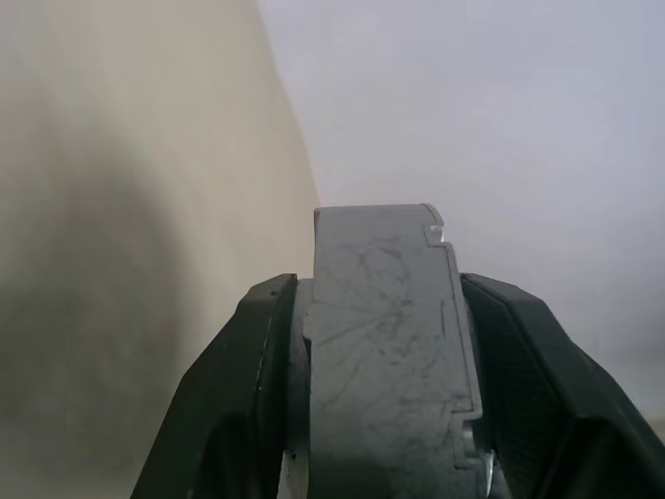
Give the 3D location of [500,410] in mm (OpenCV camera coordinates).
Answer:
(28, 27, 70)

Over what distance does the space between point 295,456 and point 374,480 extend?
2.0cm

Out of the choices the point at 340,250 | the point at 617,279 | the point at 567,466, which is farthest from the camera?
the point at 617,279

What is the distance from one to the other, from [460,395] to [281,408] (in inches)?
1.24

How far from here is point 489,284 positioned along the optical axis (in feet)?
0.274

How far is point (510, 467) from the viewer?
0.219 feet

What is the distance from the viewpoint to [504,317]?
7.1cm

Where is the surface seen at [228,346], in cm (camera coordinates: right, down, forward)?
(-1.7, 1.5, 6.7)

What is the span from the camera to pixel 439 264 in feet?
0.262

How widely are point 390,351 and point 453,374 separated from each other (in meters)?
0.011

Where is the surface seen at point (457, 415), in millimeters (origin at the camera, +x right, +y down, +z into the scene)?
(19, 25, 62)

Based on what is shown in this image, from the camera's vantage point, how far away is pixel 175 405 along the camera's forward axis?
0.060 m

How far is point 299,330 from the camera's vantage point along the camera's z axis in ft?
0.276

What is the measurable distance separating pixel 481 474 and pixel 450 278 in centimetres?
3.3

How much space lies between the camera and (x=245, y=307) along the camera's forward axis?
0.253ft

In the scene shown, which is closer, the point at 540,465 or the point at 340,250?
the point at 540,465

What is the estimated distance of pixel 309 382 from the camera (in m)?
0.079

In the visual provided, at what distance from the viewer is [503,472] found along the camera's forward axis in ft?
0.227

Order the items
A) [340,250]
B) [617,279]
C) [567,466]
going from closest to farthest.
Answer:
[567,466]
[340,250]
[617,279]

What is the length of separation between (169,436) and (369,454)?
0.096 ft

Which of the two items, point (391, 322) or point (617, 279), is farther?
point (617, 279)
